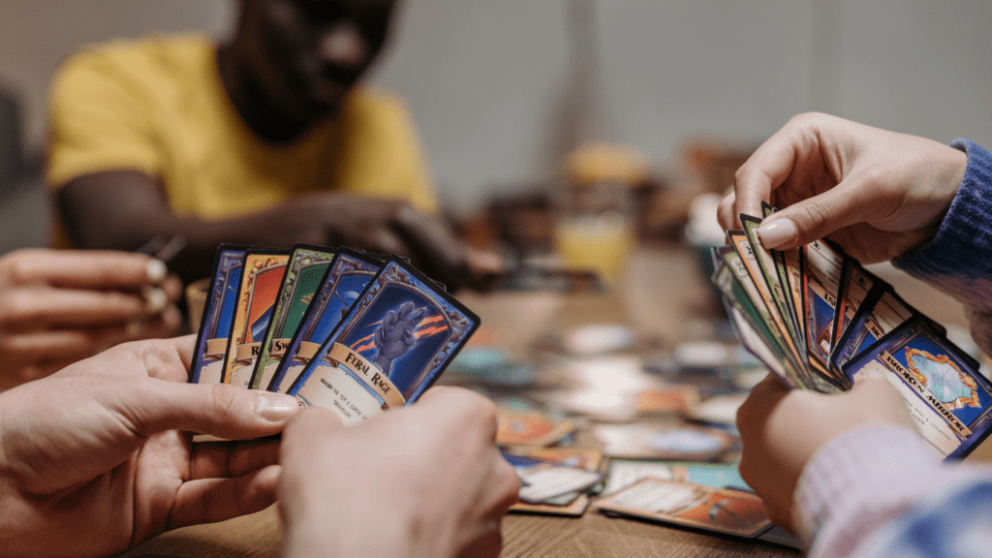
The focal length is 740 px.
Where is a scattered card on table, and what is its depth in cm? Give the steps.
Position in the image: (692, 507)
Edges: (598, 501), (771, 522)
Size in pixels = √((771 − 598)² + (522 − 501)²) = 174 px
Physical size ≈ 8.0 cm
Depth = focal length × physical size ÷ size in pixels = 740 × 8.0 ÷ 174 = 34.0 cm
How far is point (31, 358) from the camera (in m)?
0.476
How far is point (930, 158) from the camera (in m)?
0.355
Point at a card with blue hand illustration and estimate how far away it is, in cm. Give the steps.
Position in the image: (387, 346)
Edges: (316, 405), (450, 295)
Size in pixels = √((450 − 316)² + (405 − 295)²) = 173 px
Physical size ≈ 7.4 cm
Depth = focal length × physical size ÷ size in pixels = 740 × 7.4 ÷ 173 = 31.7 cm
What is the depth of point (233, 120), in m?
0.841
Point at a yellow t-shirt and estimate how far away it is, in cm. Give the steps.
Position in the image: (214, 140)
Edges: (50, 105), (425, 172)
Size in pixels = √((425 − 50)² + (172 − 105)²) = 381 px
Physical size ≈ 42.9 cm
Depth = focal length × physical size ÷ size in pixels = 740 × 42.9 ÷ 381 = 83.3 cm
